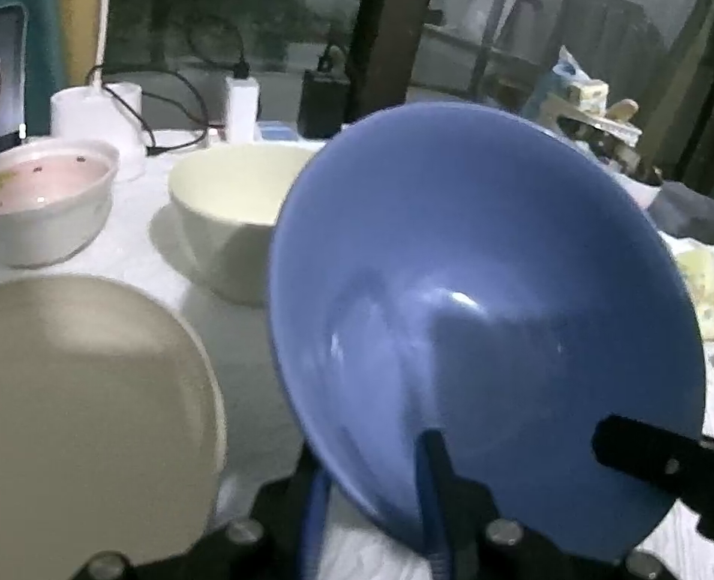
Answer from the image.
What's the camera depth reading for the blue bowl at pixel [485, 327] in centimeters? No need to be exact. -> 20 cm
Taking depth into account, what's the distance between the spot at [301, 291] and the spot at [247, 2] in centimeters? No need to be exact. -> 55 cm
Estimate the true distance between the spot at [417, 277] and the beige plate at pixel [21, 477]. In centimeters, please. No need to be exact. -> 20 cm
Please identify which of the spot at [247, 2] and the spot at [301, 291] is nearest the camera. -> The spot at [301, 291]
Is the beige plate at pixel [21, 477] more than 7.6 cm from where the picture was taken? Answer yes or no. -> Yes
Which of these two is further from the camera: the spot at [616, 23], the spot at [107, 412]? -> The spot at [616, 23]
